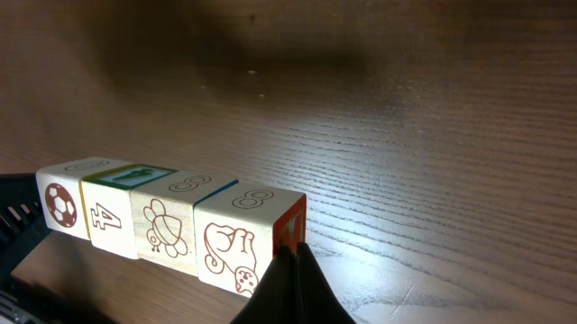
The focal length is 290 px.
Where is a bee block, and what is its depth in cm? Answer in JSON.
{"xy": [163, 201], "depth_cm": 10.7}
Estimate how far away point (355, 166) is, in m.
0.192
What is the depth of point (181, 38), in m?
0.216
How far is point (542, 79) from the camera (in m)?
0.145
